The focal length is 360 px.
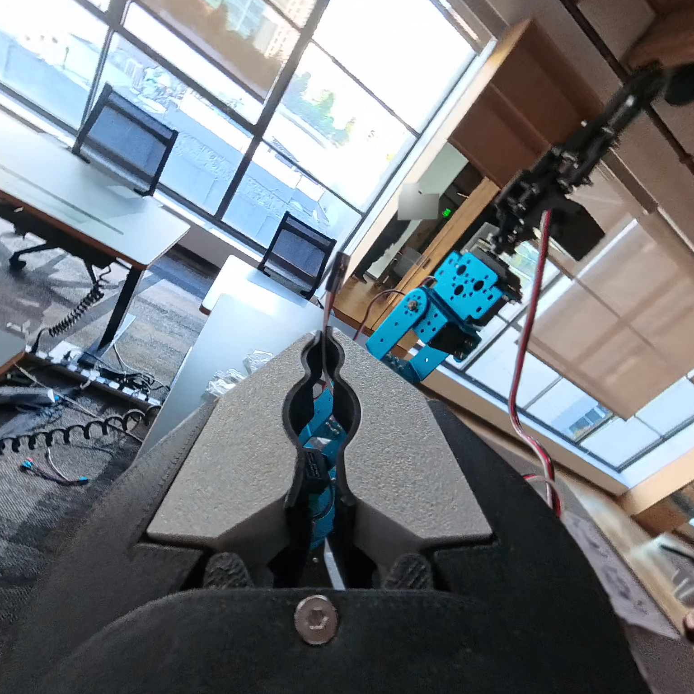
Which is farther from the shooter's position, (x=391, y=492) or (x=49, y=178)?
(x=49, y=178)

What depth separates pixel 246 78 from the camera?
9.912 ft

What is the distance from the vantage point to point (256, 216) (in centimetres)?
354.3

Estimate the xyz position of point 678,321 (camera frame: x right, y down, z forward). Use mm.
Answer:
(3780, -261, 4424)

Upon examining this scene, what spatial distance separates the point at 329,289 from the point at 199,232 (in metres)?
3.499

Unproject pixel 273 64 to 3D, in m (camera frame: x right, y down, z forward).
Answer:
(-0.603, -2.231, 3.001)

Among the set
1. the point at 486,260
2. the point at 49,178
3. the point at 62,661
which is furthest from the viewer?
the point at 49,178

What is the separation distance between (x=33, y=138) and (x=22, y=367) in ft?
3.632

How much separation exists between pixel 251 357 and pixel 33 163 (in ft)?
5.453

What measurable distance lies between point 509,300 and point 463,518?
20.3 cm

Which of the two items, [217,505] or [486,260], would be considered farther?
[486,260]

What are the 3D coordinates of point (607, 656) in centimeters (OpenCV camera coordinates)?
(3.5, 4.3, 4.9)

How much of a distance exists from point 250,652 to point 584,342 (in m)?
5.209

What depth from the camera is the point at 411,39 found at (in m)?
3.034

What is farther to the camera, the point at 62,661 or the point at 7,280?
the point at 7,280

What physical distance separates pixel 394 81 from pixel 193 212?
2060 mm

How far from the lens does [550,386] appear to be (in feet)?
16.367

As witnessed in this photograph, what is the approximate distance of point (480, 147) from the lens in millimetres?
3121

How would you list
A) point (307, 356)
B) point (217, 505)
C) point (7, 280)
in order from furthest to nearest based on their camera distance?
1. point (7, 280)
2. point (307, 356)
3. point (217, 505)

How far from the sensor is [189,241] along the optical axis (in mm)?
3279

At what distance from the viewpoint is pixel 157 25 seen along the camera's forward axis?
280.0cm

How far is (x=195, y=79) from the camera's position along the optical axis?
298.2 cm

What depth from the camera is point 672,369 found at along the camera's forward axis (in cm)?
477.6
